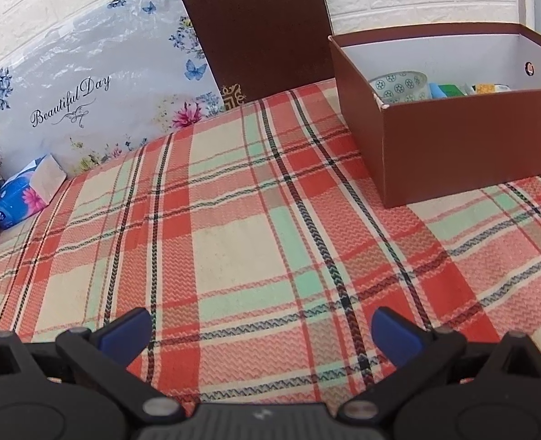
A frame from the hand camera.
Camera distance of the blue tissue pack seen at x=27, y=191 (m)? 0.459 metres
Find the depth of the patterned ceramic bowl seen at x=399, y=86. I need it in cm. 37.2 centimetres
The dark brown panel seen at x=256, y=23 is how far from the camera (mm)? 466 millimetres
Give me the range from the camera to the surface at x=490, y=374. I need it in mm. 64 millimetres
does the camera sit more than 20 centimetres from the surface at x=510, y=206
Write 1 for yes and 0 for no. 1
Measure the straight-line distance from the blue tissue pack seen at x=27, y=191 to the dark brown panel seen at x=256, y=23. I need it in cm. 46.2 centimetres
